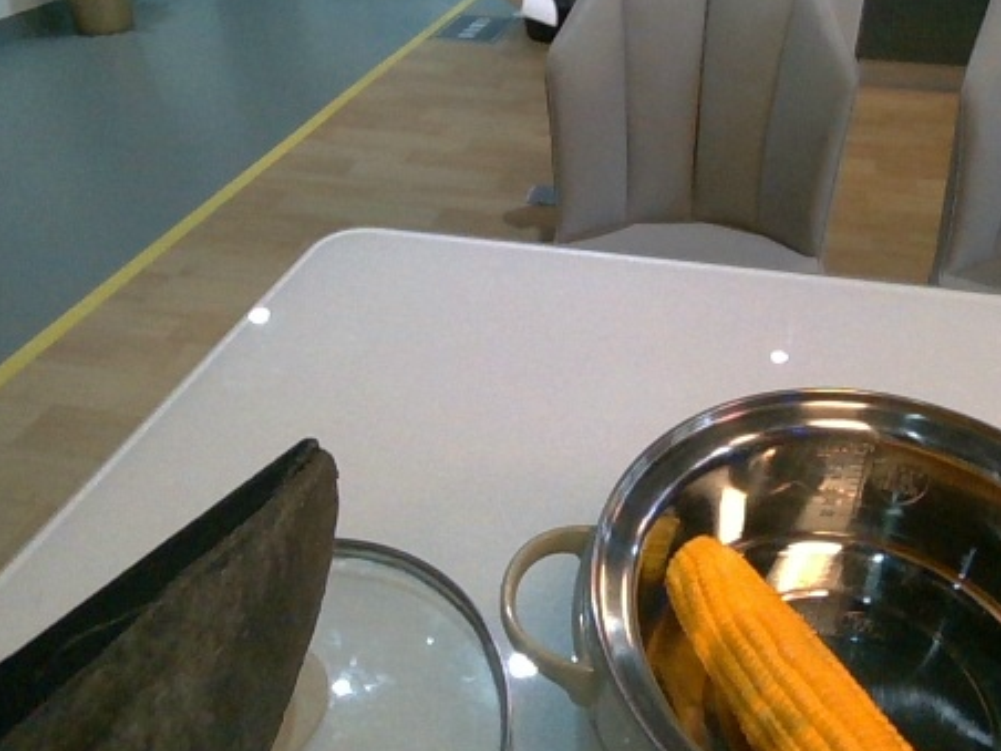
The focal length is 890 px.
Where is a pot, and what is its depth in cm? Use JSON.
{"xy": [638, 508], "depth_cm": 38.9}
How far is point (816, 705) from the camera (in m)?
0.326
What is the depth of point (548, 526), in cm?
55.5
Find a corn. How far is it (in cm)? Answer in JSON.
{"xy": [791, 685], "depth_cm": 33.4}
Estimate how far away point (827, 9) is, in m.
1.308
